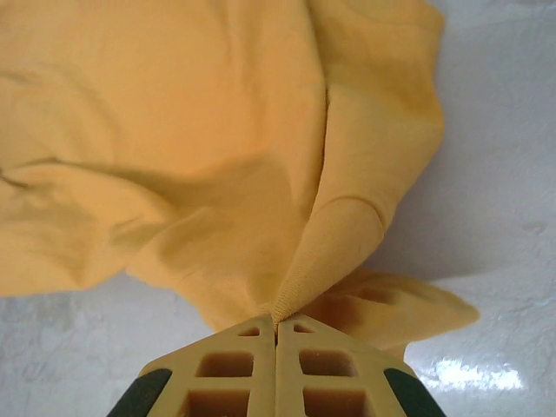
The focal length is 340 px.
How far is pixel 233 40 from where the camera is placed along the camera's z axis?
253 mm

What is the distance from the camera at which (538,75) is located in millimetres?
180

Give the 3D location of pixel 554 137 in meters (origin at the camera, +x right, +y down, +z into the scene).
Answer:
(0.145, -0.036, 0.177)

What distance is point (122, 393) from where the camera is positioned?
0.324 m

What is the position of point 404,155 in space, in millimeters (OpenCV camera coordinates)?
(70, -28, 185)

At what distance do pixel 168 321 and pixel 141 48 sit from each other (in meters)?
0.243

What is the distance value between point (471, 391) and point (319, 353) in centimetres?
17.8

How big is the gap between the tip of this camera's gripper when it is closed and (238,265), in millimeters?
132

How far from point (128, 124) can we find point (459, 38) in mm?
268

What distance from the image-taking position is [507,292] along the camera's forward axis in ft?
0.613

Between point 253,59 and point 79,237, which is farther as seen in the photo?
point 79,237

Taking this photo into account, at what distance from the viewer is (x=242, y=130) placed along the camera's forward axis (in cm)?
25.5

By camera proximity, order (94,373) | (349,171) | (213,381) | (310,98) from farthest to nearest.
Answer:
(94,373)
(310,98)
(349,171)
(213,381)

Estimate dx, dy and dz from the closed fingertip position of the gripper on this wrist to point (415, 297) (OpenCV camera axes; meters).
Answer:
(0.072, 0.013, 0.083)

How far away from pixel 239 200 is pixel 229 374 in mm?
179

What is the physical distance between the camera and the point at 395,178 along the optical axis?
0.181 meters

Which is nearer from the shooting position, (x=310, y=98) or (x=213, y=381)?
(x=213, y=381)

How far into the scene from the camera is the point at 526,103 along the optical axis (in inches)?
7.16

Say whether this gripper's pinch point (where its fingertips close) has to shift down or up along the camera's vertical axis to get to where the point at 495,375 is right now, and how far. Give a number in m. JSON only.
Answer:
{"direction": "down", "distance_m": 0.061}

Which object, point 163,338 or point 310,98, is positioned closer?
point 310,98

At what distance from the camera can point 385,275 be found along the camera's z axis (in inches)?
8.24

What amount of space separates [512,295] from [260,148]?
17.8cm

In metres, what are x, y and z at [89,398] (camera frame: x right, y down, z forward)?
(-0.190, 0.196, 0.346)

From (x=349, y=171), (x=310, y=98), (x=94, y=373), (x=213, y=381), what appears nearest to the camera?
(x=213, y=381)

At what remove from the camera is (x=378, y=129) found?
7.37 inches

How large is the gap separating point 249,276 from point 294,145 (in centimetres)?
8.8

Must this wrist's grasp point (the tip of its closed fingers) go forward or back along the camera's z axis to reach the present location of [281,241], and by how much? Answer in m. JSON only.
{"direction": "forward", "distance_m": 0.128}
